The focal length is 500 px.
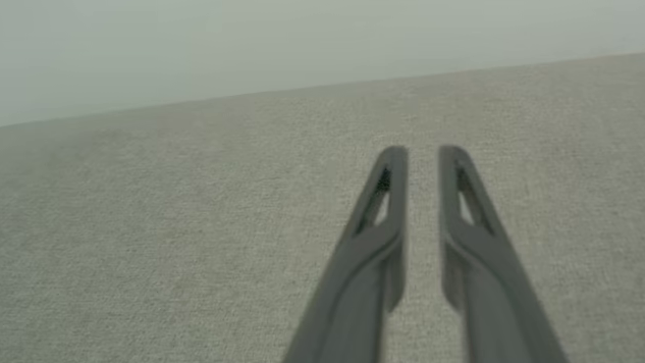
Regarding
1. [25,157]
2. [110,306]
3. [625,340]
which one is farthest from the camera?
[25,157]

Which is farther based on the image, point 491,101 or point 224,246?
point 491,101

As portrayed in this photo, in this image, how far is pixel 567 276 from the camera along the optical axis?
239 millimetres

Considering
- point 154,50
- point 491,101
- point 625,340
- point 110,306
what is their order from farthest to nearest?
1. point 154,50
2. point 491,101
3. point 110,306
4. point 625,340

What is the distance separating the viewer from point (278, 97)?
0.523 meters

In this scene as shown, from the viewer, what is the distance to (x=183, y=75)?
0.772 meters

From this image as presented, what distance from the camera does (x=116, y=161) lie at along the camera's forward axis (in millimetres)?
468

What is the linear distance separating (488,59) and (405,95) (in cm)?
25.2

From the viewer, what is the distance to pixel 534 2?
58.7cm

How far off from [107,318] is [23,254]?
11.4cm

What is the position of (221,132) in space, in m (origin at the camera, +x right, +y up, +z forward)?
(-0.089, 0.046, 0.473)

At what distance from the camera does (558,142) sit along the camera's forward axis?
1.078 feet

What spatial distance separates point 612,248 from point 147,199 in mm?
317

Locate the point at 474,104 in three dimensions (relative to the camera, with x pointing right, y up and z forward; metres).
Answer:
(0.127, 0.065, 0.407)

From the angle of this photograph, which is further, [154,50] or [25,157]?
[154,50]

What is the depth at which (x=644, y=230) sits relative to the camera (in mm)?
248

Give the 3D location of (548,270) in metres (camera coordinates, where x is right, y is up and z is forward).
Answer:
(0.114, -0.046, 0.244)

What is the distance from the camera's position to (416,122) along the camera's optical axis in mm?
399

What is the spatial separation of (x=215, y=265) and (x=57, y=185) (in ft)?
0.699

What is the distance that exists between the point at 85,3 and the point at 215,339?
2.105ft

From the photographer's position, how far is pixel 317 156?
388mm

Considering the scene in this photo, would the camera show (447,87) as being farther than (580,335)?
Yes

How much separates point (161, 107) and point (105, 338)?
343mm
